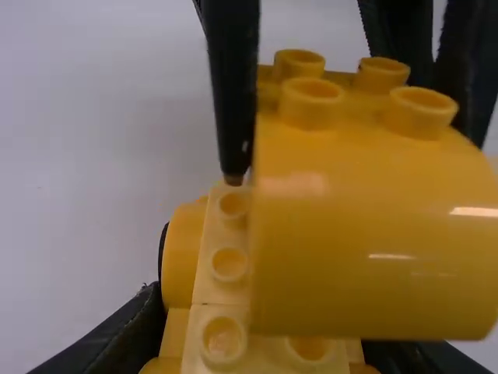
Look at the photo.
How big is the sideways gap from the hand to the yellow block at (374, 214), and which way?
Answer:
Right 14 millimetres
